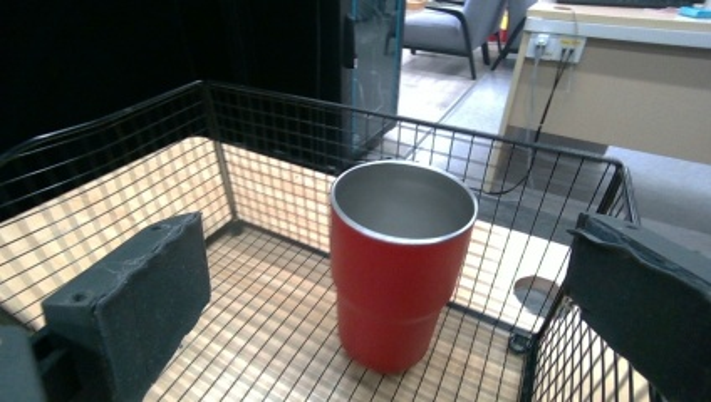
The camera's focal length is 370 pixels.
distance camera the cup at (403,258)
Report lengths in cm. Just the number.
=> 18.3
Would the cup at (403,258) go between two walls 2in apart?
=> no
